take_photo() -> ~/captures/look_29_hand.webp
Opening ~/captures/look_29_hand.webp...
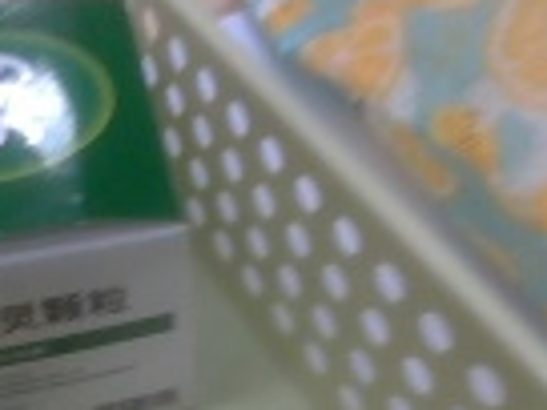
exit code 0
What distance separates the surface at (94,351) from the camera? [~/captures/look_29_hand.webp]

19.9 centimeters.

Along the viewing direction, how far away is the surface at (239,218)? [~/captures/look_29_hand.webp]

23.6 centimeters.

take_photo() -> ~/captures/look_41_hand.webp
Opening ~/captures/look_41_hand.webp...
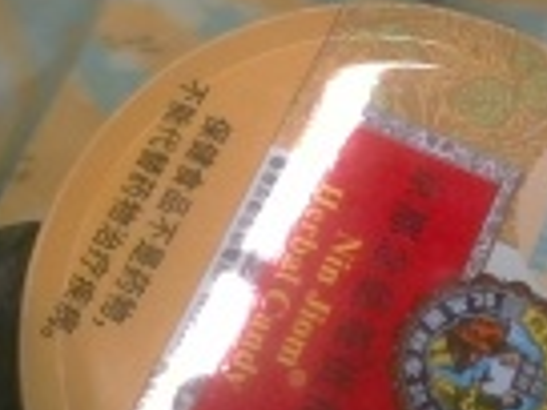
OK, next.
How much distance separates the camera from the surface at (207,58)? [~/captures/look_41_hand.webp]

8.1 centimeters.

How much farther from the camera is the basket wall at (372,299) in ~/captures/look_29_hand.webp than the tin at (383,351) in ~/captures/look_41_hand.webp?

12.1 centimeters.

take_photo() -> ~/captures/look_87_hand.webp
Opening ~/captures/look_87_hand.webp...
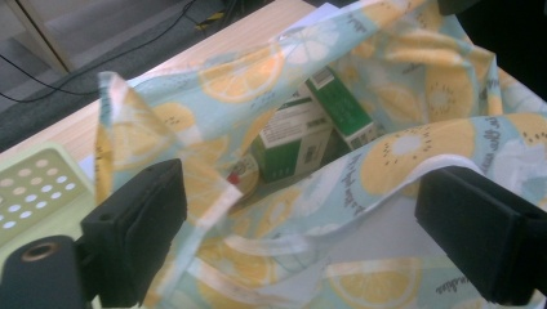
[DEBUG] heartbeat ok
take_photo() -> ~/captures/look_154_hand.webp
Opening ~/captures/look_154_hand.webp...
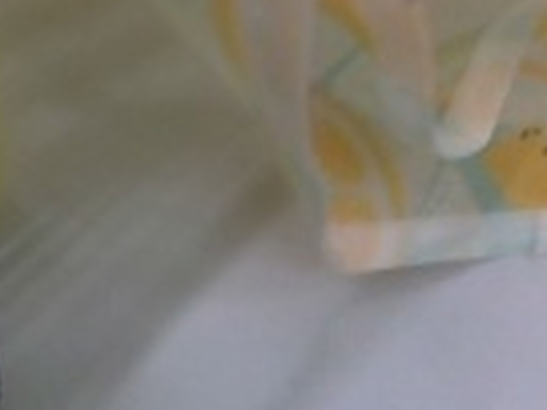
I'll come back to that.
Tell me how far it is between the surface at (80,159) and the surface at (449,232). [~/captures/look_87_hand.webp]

41.1 centimeters.

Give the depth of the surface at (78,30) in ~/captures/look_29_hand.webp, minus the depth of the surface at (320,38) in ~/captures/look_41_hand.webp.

13.7 centimeters.

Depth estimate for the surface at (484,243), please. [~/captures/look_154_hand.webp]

15.2 centimeters.

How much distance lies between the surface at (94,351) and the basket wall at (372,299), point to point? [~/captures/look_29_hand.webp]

6.4 centimeters.

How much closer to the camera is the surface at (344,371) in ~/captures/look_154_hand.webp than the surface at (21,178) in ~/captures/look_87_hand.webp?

12.5 centimeters.

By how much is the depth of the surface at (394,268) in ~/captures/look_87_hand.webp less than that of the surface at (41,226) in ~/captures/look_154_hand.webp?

3.4 centimeters.

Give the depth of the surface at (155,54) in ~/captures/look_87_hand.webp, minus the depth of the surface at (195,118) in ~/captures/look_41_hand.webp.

136.0 centimeters.

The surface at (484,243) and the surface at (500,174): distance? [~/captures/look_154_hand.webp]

1.4 centimeters.

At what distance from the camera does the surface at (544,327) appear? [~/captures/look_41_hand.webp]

7.3 centimeters.

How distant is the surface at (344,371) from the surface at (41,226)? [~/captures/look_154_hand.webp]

5.4 centimeters.

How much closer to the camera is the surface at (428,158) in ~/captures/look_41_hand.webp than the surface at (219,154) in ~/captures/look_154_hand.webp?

7.5 centimeters.

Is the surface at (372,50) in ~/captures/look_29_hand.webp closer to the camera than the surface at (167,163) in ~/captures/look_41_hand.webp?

Nope.

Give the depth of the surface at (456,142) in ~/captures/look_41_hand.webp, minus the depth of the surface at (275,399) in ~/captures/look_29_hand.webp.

-15.9 centimeters.

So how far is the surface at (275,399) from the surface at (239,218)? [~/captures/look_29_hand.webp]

5.0 centimeters.

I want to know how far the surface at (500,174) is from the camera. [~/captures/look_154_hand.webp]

15.7 centimeters.

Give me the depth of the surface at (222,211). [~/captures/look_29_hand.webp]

24.2 centimeters.

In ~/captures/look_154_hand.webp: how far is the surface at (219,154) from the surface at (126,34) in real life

3.1 centimeters.

